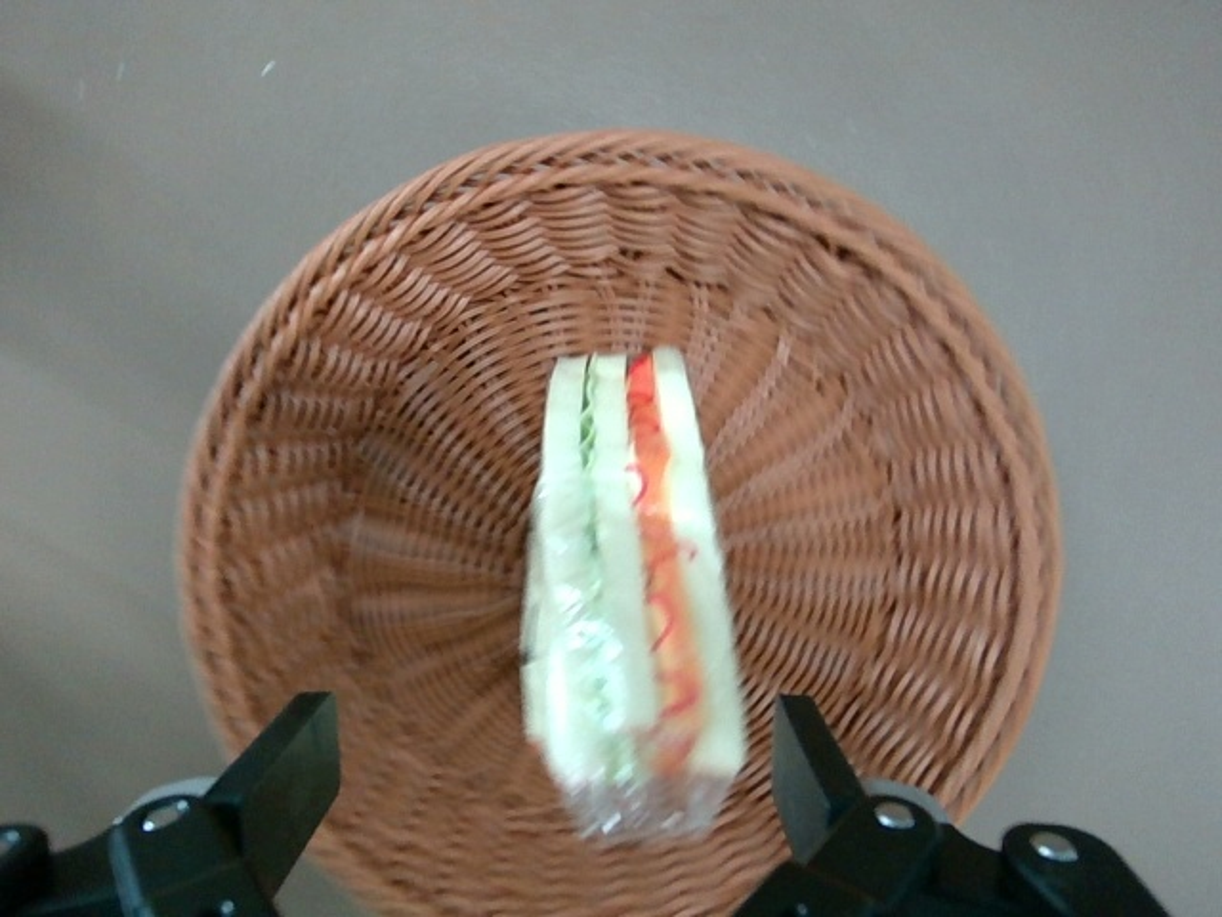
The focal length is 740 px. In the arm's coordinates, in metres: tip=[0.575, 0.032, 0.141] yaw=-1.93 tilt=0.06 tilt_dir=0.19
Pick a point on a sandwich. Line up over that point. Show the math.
Sandwich: pixel (631, 591)
Where the gripper would land: (569, 671)
Offset right in the image: about 0.016 m
Offset up in the image: about 0.015 m
Image right, in the arm's axes = (cos(yaw), sin(yaw)) = (cos(-1.93), sin(-1.93)) = (-0.352, -0.936)
Image up, in the arm's axes = (-sin(yaw), cos(yaw)) = (0.936, -0.352)
Move = offset right * image right + offset up * image up = 0.016 * (-0.352, -0.936) + 0.015 * (0.936, -0.352) = (0.008, -0.020) m
Goal = tip + move = (0.575, 0.032) + (0.008, -0.020) = (0.583, 0.012) m
Length of the move = sqrt(0.008^2 + (-0.020)^2) = 0.022 m
Lined up already (within 0.02 m)? 0.022 >= 0.02, so no
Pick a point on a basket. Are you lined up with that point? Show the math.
Basket: pixel (344, 442)
Where the gripper would land: (569, 671)
Offset right in the image: about -0.092 m
Offset up in the image: about 0.050 m
Image right, in the arm's axes = (cos(yaw), sin(yaw)) = (cos(-1.93), sin(-1.93)) = (-0.352, -0.936)
Image up, in the arm's axes = (-sin(yaw), cos(yaw)) = (0.936, -0.352)
Move = offset right * image right + offset up * image up = -0.092 * (-0.352, -0.936) + 0.050 * (0.936, -0.352) = (0.079, 0.069) m
Goal = tip + move = (0.575, 0.032) + (0.079, 0.069) = (0.654, 0.101) m
Length of the move = sqrt(0.079^2 + 0.069^2) = 0.105 m
Lined up (within 0.02 m)? 0.105 >= 0.02, so no
